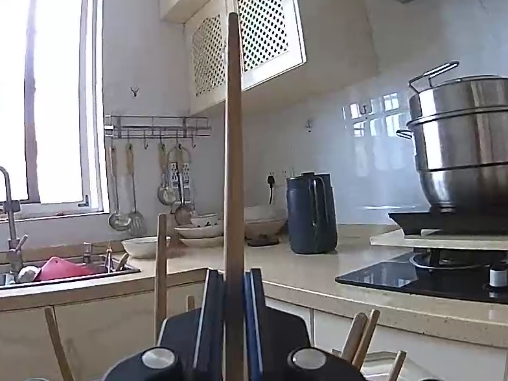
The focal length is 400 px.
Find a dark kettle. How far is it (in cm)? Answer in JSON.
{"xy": [308, 194], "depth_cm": 109.3}
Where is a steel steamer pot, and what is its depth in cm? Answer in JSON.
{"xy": [474, 126], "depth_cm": 61.5}
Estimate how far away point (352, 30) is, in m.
1.15
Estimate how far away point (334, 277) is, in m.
0.79
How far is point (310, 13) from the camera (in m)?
1.07
